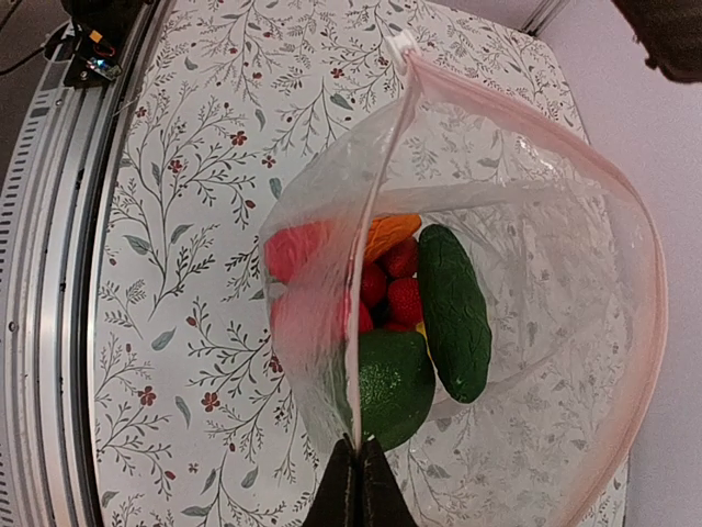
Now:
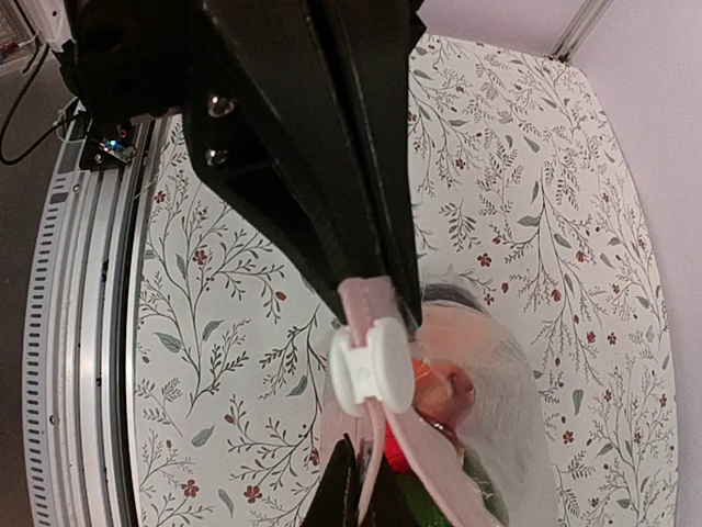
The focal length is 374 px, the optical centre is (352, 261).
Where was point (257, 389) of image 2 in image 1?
[221, 291]
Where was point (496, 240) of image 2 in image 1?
[456, 175]
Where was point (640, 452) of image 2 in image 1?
[593, 395]
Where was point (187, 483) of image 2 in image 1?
[144, 390]
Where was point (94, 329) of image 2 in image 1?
[64, 234]
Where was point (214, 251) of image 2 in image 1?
[189, 161]
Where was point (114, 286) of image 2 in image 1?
[87, 193]
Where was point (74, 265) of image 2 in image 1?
[49, 173]
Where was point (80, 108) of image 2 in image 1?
[69, 31]
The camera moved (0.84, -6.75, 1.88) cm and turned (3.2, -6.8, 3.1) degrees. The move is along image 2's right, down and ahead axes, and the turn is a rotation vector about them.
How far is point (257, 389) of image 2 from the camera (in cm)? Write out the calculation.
In image 1: (221, 291)
Lens distortion: too large to triangulate
Depth ≈ 33.6 cm
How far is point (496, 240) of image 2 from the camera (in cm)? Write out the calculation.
In image 1: (456, 175)
Lens distortion: too large to triangulate
Depth ≈ 41.8 cm
